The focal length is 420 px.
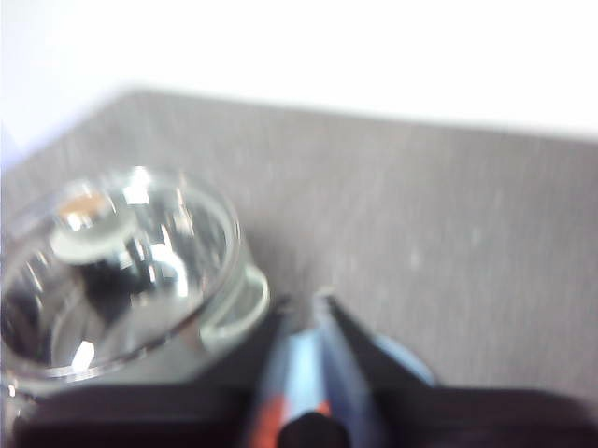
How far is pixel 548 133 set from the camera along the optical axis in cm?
68.1

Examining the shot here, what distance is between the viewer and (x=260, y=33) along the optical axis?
2.606ft

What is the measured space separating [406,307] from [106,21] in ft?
2.920

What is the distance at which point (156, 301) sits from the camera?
0.484 meters

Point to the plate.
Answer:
(409, 362)

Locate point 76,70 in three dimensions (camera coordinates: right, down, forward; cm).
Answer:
(-57.9, -38.4, 106.4)

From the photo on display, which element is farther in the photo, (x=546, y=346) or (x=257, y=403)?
(x=546, y=346)

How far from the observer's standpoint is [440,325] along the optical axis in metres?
0.449

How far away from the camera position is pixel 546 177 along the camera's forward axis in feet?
1.983

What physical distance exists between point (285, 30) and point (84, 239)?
57.8 centimetres

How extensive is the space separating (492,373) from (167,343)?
0.299 m

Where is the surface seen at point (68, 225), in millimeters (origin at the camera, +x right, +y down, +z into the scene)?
(-188, 2, 335)

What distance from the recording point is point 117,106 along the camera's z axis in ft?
3.074

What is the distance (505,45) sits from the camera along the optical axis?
0.633 meters

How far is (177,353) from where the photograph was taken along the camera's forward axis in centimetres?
32.3

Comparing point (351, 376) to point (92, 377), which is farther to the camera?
point (92, 377)

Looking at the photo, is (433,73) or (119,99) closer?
(433,73)

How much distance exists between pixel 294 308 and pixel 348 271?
0.082 meters
